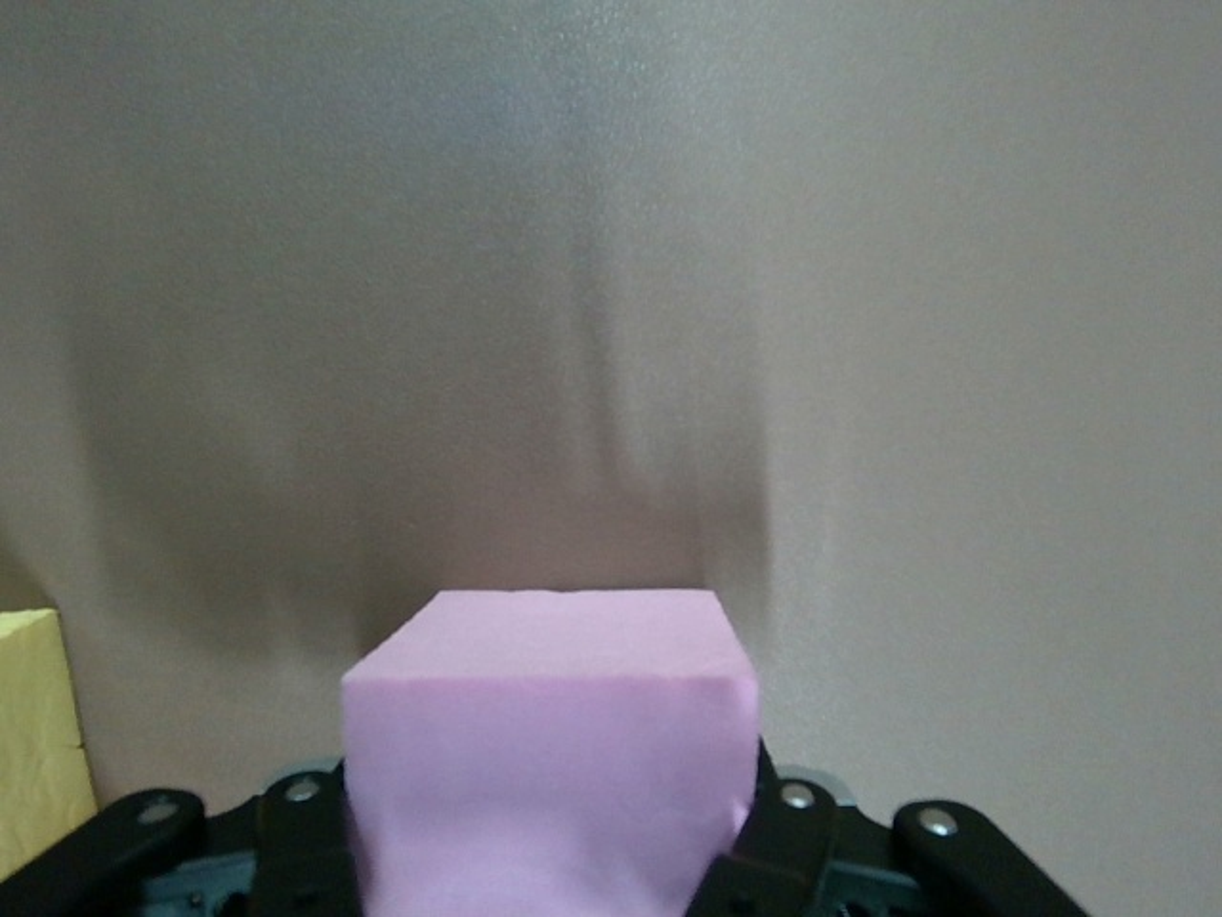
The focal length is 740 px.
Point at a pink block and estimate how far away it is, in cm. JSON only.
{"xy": [548, 746], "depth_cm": 10.7}
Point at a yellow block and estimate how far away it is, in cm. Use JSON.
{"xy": [44, 768], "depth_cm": 15.0}
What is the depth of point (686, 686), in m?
0.107
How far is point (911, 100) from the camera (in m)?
0.161
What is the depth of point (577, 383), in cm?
16.3
